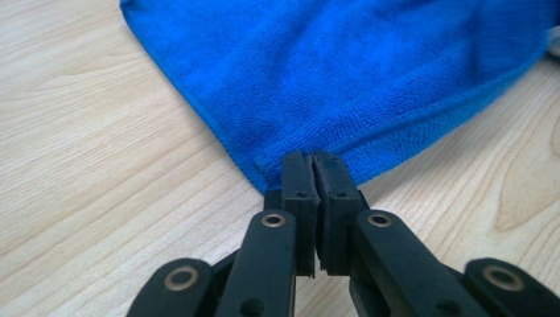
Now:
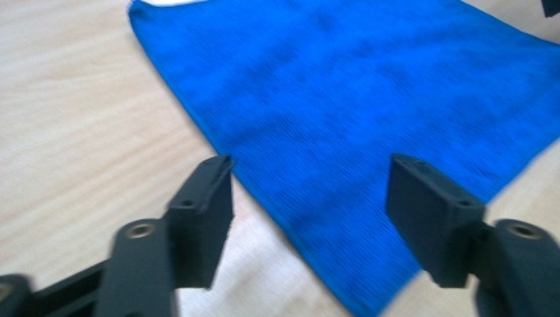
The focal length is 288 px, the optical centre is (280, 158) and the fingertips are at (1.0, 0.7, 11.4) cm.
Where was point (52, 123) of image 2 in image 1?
[68, 125]
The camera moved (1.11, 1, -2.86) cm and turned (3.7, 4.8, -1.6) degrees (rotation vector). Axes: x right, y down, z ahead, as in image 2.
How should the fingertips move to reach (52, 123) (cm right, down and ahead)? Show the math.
Same point in image 1: (68, 125)
Lens distortion: small
Corrected for the turn = (68, 125) rotated by (-3.7, -4.8, 1.6) degrees = (31, 135)
Disparity in x = 31 - 52 = -21 px
Pixels from centre = 31 - 280 = -249 px
Depth = (focal length * move right - pixels from centre * move ahead) / disparity = (288 * 1.11 - (-249) * (-2.86)) / (-21) = (319.68 - 712.14) / (-21) = -392.46 / (-21) = 18.7 cm
Right of the camera ~ -15.0 cm
Down from the camera ~ -2.3 cm
Offset = (right, down, depth) - fingertips = (-15.0, -2.3, 18.7) - (1.0, 0.7, 11.4) = (-16.0, -3.0, 7.3) cm
Between the fingers? no
